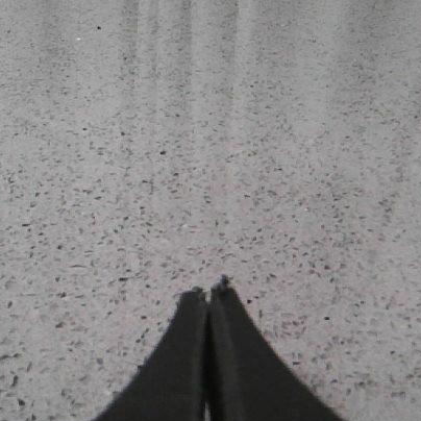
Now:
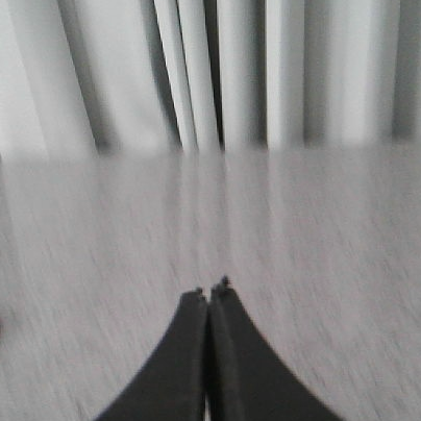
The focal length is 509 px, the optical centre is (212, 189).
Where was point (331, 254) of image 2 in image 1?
[305, 60]
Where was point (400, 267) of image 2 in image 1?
[378, 75]
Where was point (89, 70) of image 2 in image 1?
out of view
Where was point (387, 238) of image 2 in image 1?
[366, 47]
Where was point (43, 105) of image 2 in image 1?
out of view
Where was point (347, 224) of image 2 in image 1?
[325, 32]
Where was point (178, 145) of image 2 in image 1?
out of view
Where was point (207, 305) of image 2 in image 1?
on the gripper
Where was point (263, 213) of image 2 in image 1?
[232, 15]
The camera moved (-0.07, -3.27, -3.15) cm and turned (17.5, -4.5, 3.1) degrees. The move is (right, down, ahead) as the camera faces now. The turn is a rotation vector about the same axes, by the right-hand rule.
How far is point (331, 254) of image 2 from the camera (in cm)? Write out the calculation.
Match in image 1: (305, 60)
Lens distortion: small
With the camera's turn undone = (305, 60) rotated by (-17.5, 4.5, -3.1) degrees = (341, 212)
Parallax in y = 212 - 254 = -42 px
Pixels from centre = 212 - 189 = 23 px
Depth = (focal length · move down - pixels from centre · move ahead) / parallax = (509 · (-3.27) - 23 · (-3.15)) / (-42) = (-1664.43 - (-72.45)) / (-42) = -1591.98 / (-42) = 37.9 cm
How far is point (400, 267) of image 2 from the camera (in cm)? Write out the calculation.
Match in image 1: (378, 75)
Lens distortion: small
With the camera's turn undone = (378, 75) rotated by (-17.5, 4.5, -3.1) degrees = (417, 222)
Parallax in y = 222 - 267 = -45 px
Pixels from centre = 222 - 189 = 33 px
Depth = (focal length · move down - pixels from centre · move ahead) / parallax = (509 · (-3.27) - 33 · (-3.15)) / (-45) = (-1664.43 - (-103.95)) / (-45) = -1560.48 / (-45) = 34.7 cm
